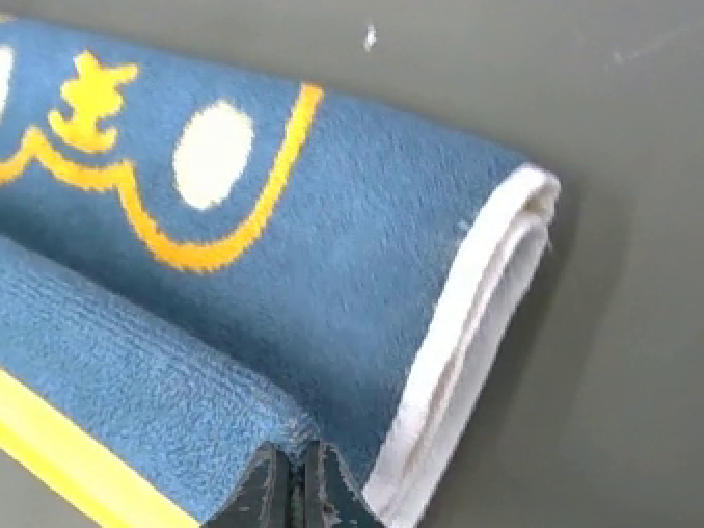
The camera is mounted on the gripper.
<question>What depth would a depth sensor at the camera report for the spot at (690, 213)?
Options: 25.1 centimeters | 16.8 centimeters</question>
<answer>16.8 centimeters</answer>
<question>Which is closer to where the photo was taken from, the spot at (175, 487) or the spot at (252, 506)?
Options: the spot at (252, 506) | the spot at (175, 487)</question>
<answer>the spot at (252, 506)</answer>
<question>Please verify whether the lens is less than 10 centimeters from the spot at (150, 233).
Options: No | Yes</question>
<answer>No</answer>
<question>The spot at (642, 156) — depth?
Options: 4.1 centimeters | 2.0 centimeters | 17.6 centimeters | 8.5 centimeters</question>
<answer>17.6 centimeters</answer>
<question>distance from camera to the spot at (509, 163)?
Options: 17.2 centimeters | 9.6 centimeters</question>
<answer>17.2 centimeters</answer>
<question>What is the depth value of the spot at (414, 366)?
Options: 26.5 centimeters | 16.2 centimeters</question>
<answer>16.2 centimeters</answer>
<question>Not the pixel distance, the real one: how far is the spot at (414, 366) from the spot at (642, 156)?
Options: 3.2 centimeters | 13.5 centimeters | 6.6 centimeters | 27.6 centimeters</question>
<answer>6.6 centimeters</answer>
